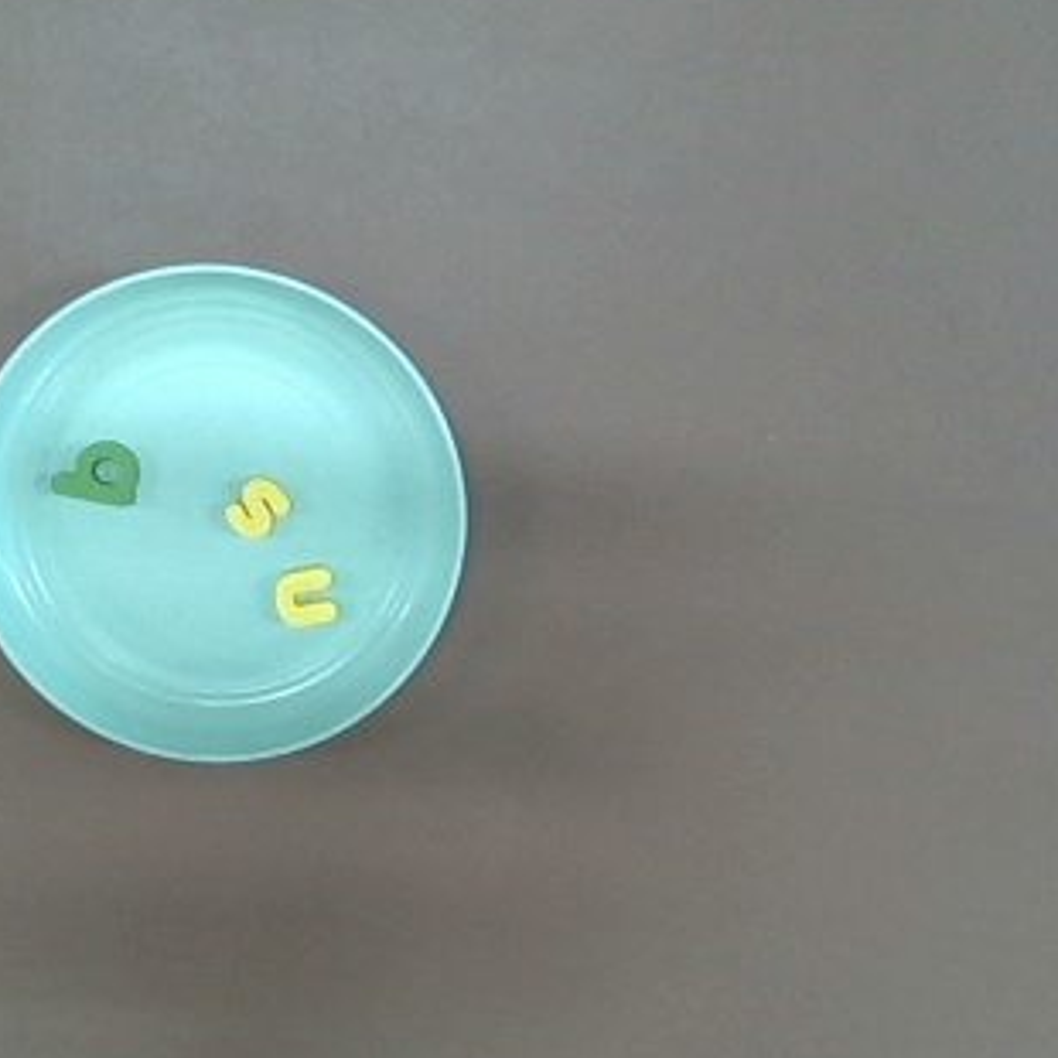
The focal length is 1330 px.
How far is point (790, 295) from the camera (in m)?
0.530
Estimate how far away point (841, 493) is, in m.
0.556
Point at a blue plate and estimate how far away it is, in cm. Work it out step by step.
Location: (209, 496)
Edges: (213, 267), (213, 759)
Size in the image = 759 - 267 = 492 px
True size: about 19.7 cm
Distance from the camera = focal length * true size / size in the image = 1330 * 19.7 / 492 = 53.3 cm
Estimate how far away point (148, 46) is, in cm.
49.0
